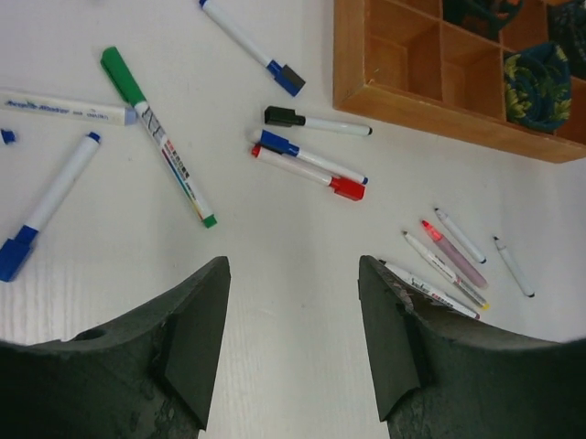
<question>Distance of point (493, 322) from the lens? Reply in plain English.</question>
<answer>Point (493, 322) is at a depth of 381 mm.</answer>
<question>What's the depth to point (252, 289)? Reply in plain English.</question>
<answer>The depth of point (252, 289) is 273 mm.</answer>
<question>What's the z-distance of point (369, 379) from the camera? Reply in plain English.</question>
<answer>The photo places point (369, 379) at a depth of 307 mm.</answer>
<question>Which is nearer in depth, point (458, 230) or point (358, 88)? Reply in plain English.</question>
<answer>Between point (458, 230) and point (358, 88), the one that comes first in depth is point (358, 88).</answer>
